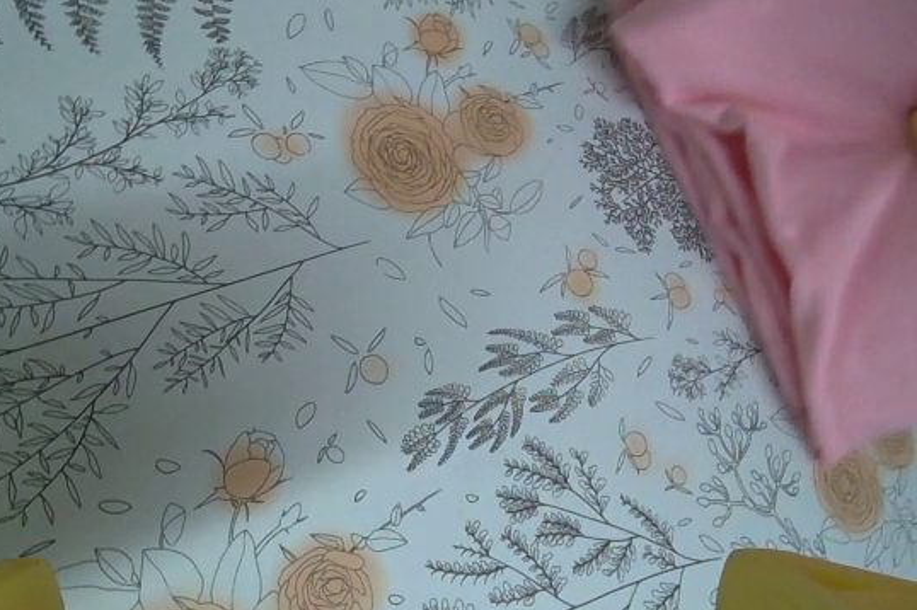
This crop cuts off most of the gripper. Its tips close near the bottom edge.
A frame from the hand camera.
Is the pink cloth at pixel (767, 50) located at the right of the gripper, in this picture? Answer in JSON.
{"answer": true}

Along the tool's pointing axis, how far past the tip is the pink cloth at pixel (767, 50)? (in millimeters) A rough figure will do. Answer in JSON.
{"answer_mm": 201}

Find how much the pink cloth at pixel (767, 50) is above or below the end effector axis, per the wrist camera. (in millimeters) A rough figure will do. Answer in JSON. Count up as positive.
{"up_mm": 63}

